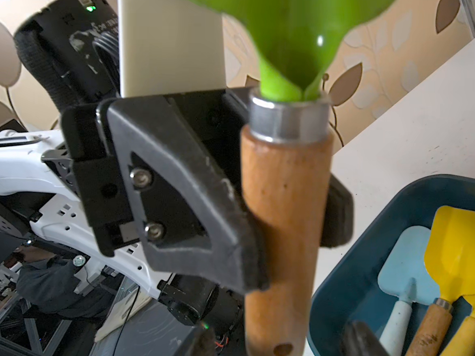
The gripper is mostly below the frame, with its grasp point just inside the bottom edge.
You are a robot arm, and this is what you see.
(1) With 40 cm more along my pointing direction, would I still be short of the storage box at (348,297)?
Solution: no
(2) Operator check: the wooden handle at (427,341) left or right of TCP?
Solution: right
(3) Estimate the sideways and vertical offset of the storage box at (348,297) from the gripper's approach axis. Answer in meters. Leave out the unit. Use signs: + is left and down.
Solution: [-0.093, 0.180]
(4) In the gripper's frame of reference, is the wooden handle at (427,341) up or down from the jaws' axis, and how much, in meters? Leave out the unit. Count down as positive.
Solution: 0.149
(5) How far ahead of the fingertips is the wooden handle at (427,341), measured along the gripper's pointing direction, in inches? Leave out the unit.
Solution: 4.2
